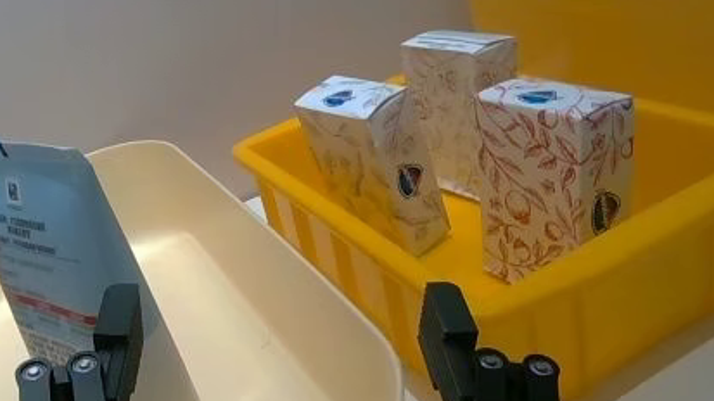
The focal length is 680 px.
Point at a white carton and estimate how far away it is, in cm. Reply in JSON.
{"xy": [367, 140], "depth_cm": 35.2}
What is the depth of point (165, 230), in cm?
48.2
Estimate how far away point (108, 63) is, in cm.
46.1
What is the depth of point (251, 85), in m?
0.507
